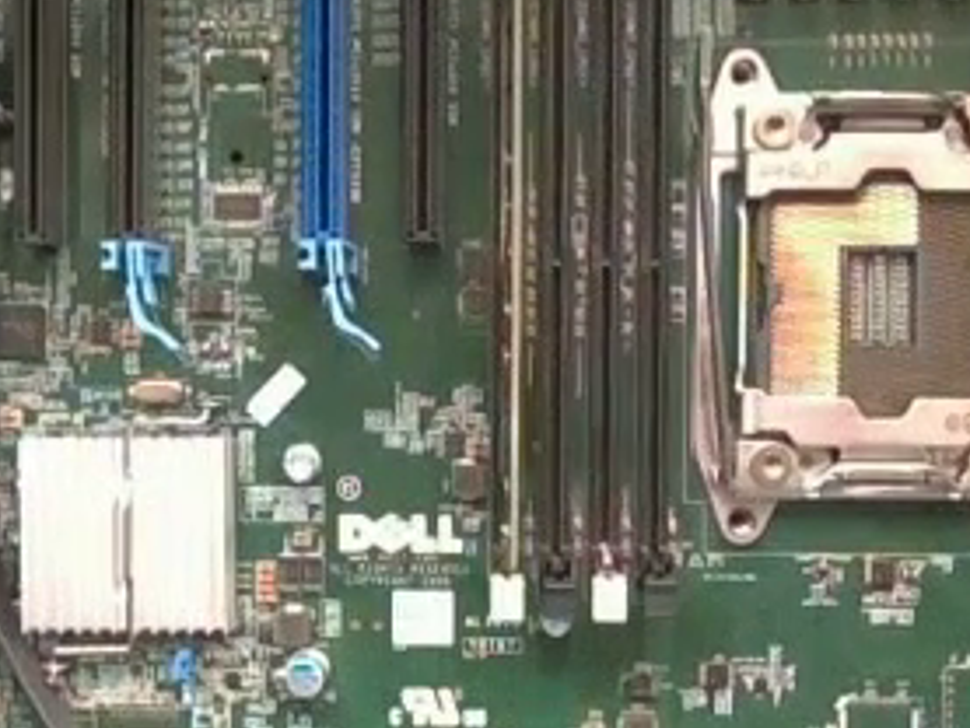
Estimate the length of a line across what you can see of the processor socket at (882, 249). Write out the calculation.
Actual size ~ 8.4 cm
Opposite edges: (879, 497), (884, 91)
Apparent size = sqrt((884 - 879)**2 + (497 - 91)**2) = 406 px
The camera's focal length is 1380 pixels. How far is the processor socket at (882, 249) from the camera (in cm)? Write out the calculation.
Depth = focal length * actual size / apparent size = 1380 * 8.4 / 406 = 28.6 cm
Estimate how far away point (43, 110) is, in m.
0.293
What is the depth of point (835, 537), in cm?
29.1
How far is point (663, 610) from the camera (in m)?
0.274
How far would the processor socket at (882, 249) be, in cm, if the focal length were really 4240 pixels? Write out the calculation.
Depth = focal length * actual size / apparent size = 4240 * 8.4 / 406 = 87.7 cm
